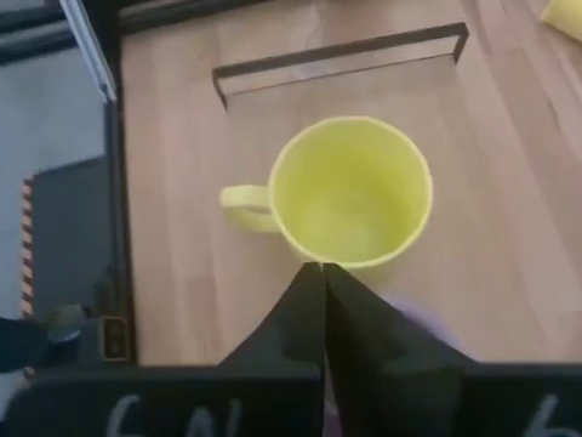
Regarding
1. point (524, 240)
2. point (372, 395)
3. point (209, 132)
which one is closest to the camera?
point (372, 395)

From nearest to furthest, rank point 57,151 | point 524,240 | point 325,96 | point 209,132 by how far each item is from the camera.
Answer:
point 325,96, point 524,240, point 209,132, point 57,151

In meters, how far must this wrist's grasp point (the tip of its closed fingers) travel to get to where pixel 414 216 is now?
0.13

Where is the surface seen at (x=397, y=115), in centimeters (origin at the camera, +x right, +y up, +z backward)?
(8.4, 8.1, -31.8)

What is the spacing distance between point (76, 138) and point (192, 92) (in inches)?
52.41

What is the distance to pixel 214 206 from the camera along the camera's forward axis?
1.572 ft

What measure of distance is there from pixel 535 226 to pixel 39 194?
1.65m

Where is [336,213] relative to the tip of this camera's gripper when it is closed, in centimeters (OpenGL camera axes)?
(2.3, 2.3, -18.2)

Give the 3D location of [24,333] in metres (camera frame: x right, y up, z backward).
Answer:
(-0.746, -0.321, -1.108)

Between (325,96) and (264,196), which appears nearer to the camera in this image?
(264,196)

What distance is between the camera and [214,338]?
433 mm

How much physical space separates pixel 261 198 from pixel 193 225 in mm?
274

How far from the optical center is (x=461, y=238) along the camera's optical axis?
433 mm

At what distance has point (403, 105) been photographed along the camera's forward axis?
319mm

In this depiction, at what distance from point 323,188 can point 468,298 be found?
9.15 inches

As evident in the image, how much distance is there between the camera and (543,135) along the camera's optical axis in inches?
18.00

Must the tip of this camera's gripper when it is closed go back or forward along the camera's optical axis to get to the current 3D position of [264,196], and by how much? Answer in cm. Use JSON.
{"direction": "forward", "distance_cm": 11.1}

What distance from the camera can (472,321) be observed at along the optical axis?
0.41m

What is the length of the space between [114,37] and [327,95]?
0.40 metres

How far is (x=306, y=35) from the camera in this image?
1.767 feet

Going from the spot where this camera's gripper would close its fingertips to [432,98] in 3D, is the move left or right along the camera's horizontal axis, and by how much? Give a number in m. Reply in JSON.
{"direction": "right", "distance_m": 0.102}

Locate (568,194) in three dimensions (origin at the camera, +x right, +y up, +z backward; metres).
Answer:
(0.300, 0.026, -0.434)

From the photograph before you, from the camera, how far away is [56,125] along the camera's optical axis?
1.66 meters

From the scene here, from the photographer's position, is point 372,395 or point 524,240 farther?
point 524,240

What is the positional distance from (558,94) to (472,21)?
0.14m

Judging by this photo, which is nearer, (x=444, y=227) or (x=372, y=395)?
(x=372, y=395)

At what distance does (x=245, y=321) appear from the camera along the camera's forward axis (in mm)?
434
